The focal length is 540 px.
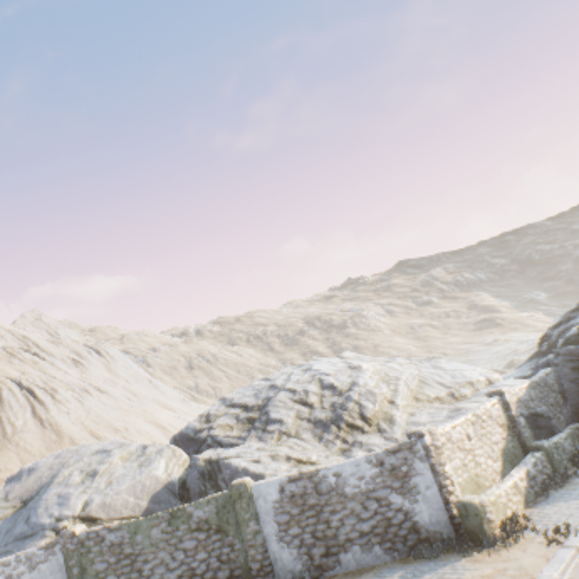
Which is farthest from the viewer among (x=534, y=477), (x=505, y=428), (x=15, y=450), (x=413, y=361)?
(x=15, y=450)

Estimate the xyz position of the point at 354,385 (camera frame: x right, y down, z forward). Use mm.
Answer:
(2980, 4670, 27795)

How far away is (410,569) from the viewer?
16129 mm

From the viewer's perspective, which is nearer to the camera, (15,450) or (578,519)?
(578,519)

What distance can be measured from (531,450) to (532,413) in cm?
235

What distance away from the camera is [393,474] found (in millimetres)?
17476

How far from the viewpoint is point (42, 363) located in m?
60.6

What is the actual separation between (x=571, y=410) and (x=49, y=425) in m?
39.7

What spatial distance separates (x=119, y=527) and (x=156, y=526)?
1331mm

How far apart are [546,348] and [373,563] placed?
21765mm

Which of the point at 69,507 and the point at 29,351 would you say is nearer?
the point at 69,507

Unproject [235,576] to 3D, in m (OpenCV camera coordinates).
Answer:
(-1.85, 8.95, 17.62)

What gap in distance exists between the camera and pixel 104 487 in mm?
21435

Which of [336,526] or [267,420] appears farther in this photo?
[267,420]

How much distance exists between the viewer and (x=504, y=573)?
14.4 metres

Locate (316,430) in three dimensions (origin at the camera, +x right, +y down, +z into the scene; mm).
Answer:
(965, 6245, 25039)

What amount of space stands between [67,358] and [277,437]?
60929mm

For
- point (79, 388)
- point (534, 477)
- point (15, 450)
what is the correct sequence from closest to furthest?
point (534, 477)
point (15, 450)
point (79, 388)

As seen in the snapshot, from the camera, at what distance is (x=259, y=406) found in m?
28.5

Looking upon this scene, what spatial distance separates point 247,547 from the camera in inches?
691

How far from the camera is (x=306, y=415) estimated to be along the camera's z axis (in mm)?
26312

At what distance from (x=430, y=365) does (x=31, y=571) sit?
23775 millimetres

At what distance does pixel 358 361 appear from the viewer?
32999mm
